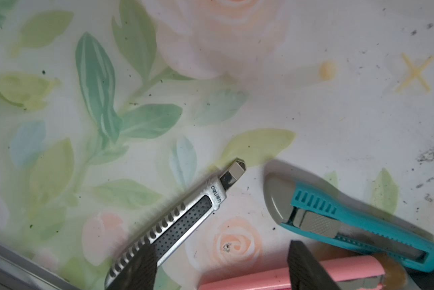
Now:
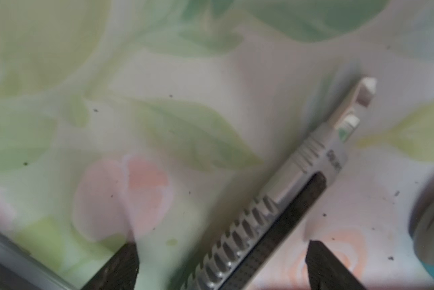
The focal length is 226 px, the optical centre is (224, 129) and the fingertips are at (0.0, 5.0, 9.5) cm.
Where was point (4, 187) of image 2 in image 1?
[50, 246]
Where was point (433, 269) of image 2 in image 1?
[283, 225]
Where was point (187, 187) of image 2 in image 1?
[132, 220]
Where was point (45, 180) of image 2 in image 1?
[67, 237]
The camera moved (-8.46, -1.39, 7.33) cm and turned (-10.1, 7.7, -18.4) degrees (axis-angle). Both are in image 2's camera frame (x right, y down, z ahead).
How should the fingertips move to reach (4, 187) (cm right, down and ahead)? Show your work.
In image 1: (50, 246)
Lens distortion: small, but non-square pixels can throw off triangulation
Depth by eye ≈ 7.7 cm
Right of the camera = (x − centre x) × depth ÷ focal length = (4 − 224) × 7.7 ÷ 226 = -7.5 cm
Down from the camera = (y − centre y) × depth ÷ focal length = (187 − 129) × 7.7 ÷ 226 = 2.0 cm
Offset = (right, down, depth) − fingertips = (-7.5, 2.0, 7.7) − (0.0, 5.0, 9.5) = (-7.5, -3.0, -1.8) cm
If I closed now, would that point be between the fingertips? no
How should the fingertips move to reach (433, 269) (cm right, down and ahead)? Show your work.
In image 1: (283, 225)
Lens distortion: small
With the camera's turn undone = (283, 225) rotated by (10.1, -7.7, 18.4) degrees = (225, 188)
Shift in x = 225 − 433 = -208 px
Pixels from centre = 225 − 224 = 1 px
Depth = (focal length × move right − pixels from centre × move ahead) ÷ shift = (226 × (-8.46) − 1 × 7.33) ÷ (-208) = (-1911.96 − 7.33) ÷ (-208) = -1919.29 ÷ (-208) = 9.2 cm
Right of the camera ≈ 8.5 cm
Down from the camera ≈ 5.3 cm
Offset = (right, down, depth) − fingertips = (8.5, 5.3, 9.2) − (0.0, 5.0, 9.5) = (8.5, 0.3, -0.3) cm
If I closed now, would that point be between the fingertips? no
